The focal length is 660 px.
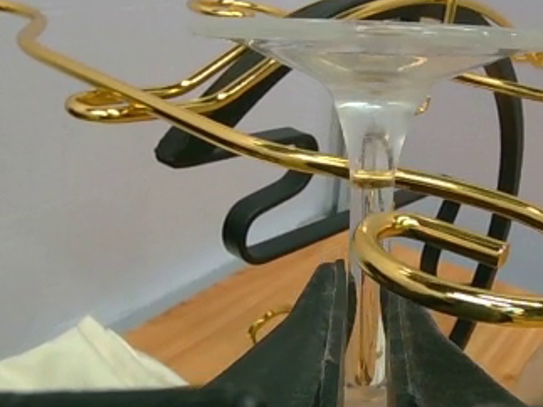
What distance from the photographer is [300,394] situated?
7.9 centimetres

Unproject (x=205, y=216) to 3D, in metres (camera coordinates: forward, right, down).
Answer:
(0.628, -0.059, 0.012)

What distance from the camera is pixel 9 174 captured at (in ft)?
1.511

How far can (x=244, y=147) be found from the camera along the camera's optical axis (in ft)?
0.471

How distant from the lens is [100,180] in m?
0.520

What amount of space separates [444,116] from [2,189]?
1.406 feet

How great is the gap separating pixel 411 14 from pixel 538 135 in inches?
17.54

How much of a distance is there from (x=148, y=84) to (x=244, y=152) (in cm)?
40.1

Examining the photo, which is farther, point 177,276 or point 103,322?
point 177,276

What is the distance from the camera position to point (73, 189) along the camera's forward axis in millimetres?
503

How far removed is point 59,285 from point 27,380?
3.87 inches

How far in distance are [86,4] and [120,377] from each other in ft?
0.813

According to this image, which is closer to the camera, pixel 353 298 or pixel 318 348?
pixel 318 348

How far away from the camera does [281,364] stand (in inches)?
3.62

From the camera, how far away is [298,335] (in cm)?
10.2

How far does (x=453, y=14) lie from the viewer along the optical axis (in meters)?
0.237

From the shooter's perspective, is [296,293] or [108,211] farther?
[296,293]

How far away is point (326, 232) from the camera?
0.252 m

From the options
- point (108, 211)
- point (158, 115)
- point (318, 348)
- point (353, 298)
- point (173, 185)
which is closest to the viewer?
point (318, 348)

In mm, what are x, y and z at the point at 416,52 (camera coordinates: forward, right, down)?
(109, 24, -25)

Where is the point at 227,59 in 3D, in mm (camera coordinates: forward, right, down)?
(196, -12, -42)

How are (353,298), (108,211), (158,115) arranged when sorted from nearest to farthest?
(353,298) → (158,115) → (108,211)

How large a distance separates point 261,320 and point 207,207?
0.148 m
